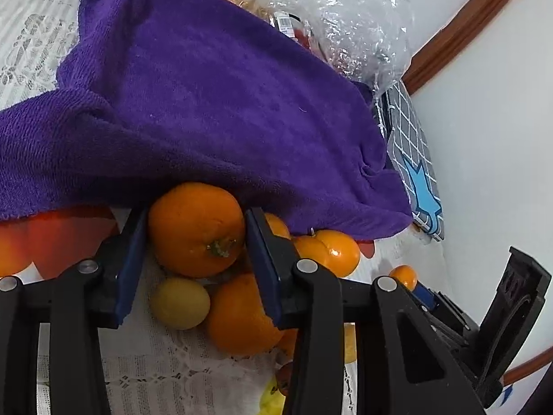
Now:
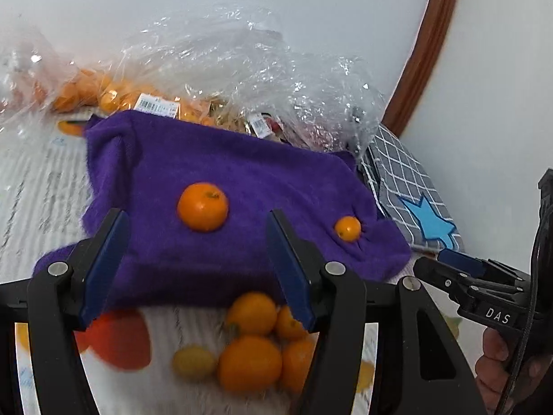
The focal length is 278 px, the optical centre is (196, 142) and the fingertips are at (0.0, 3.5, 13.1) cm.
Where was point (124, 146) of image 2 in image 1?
out of view
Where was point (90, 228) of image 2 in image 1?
[66, 79]
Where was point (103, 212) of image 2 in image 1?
[88, 59]
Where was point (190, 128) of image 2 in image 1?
out of view
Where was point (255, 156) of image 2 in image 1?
[276, 54]
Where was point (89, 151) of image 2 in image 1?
out of view
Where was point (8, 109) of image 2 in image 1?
out of view
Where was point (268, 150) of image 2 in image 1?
[291, 51]
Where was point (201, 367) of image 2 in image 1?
[192, 316]
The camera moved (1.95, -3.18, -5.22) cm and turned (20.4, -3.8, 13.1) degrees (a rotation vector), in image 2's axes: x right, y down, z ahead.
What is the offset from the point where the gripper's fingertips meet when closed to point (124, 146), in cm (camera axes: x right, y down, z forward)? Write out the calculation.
Same point in image 1: out of view, so can't triangulate
Depth by eye ≈ 26.5 cm
Right of the camera ≈ -7.1 cm
Down from the camera ≈ 0.4 cm
Offset = (right, down, depth) - fingertips = (-7.1, 0.4, 26.5) - (0.0, 3.5, 13.1) = (-7.1, -3.1, 13.4) cm
Would the fingertips close on that exact spot? no
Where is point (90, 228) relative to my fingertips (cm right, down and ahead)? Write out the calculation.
Same point in image 1: (66, 79)
Lens distortion: too large to triangulate
Depth by eye ≈ 17.3 cm
Right of the camera ≈ -7.2 cm
Down from the camera ≈ 5.8 cm
Offset = (right, down, depth) - fingertips = (-7.2, 5.8, 17.3) - (0.0, 3.5, 13.1) = (-7.2, 2.3, 4.2) cm
Would the fingertips close on that exact spot? no
